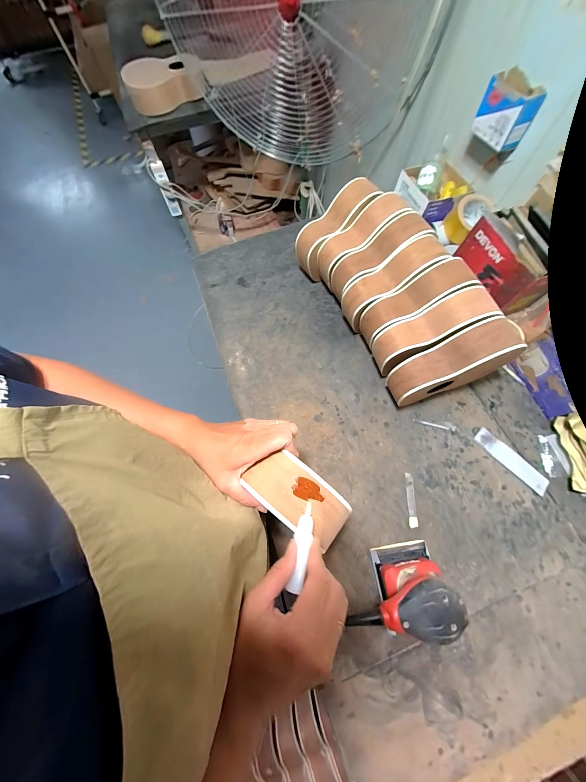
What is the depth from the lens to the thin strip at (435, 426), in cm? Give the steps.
Opposite edges: (413, 419), (457, 429)
Physical size across the line of sight ≈ 10.0 cm
Size in pixels = √((457 − 413)² + (429 − 419)²) = 45 px
Focal length ≈ 260 px
Distance from the camera = focal length × physical size / size in pixels = 260 × 10.0 / 45 = 57.8 cm
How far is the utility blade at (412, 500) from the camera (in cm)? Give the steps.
Opposite edges: (409, 473), (413, 529)
Physical size across the line of sight ≈ 11.4 cm
Size in pixels = √((413 − 409)² + (529 − 473)²) = 56 px
Distance from the camera = focal length × physical size / size in pixels = 260 × 11.4 / 56 = 52.9 cm
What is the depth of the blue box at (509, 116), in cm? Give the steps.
Opposite edges: (525, 74), (484, 144)
Physical size across the line of sight ≈ 17.6 cm
Size in pixels = √((525 − 484)² + (144 − 74)²) = 81 px
Distance from the camera = focal length × physical size / size in pixels = 260 × 17.6 / 81 = 56.5 cm
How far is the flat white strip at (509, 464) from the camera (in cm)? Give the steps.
Opposite edges: (476, 431), (546, 490)
Physical size across the line of sight ≈ 18.9 cm
Size in pixels = √((546 − 476)² + (490 − 431)²) = 92 px
Distance from the camera = focal length × physical size / size in pixels = 260 × 18.9 / 92 = 53.4 cm
